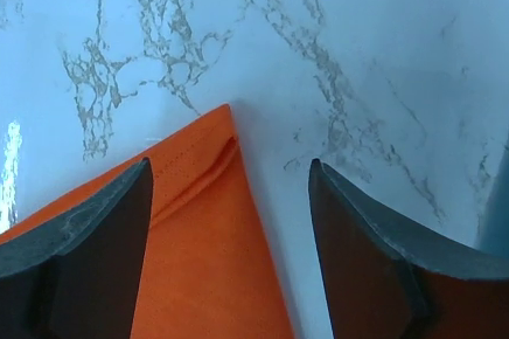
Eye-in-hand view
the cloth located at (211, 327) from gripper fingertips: 8 cm
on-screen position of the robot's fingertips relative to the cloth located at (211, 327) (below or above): above
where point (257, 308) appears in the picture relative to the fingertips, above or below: below
